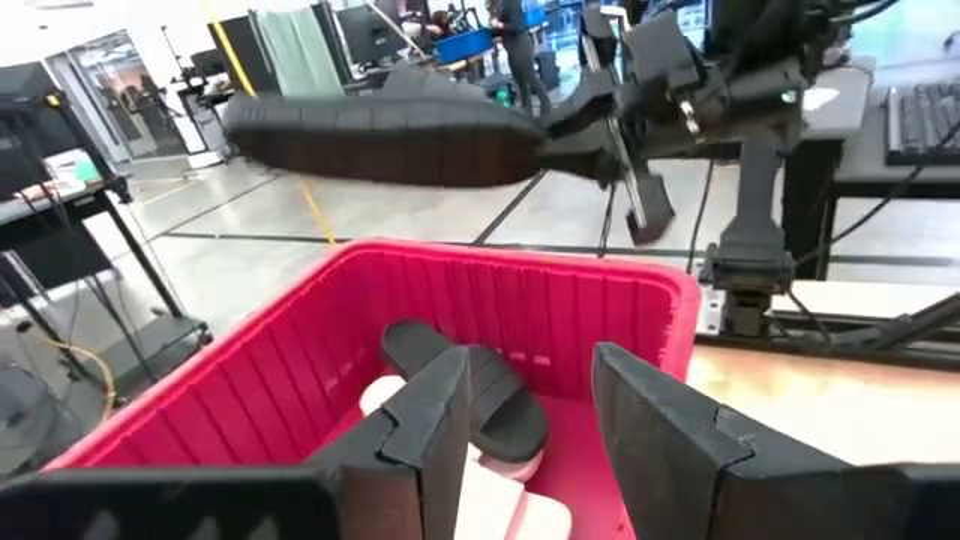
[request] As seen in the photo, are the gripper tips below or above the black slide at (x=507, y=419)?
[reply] above
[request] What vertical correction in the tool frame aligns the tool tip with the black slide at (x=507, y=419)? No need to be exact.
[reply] down 26 centimeters
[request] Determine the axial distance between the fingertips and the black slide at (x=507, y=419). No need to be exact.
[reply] 34 centimeters
